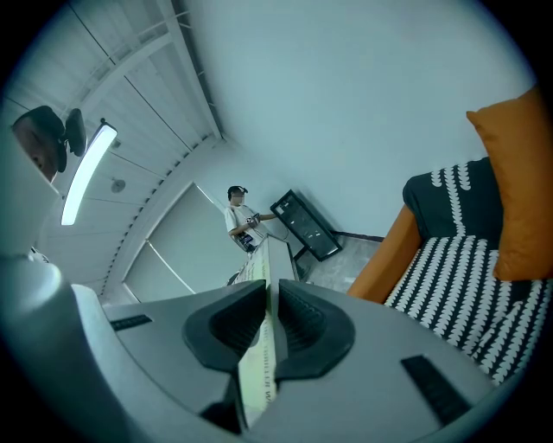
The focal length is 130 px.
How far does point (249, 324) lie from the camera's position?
7.4 cm

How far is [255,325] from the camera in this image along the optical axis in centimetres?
7.7

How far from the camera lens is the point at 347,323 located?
0.181ft

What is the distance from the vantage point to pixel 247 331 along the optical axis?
0.07 metres

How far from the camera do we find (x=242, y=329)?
0.07 m

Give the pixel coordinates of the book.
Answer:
[263,347]
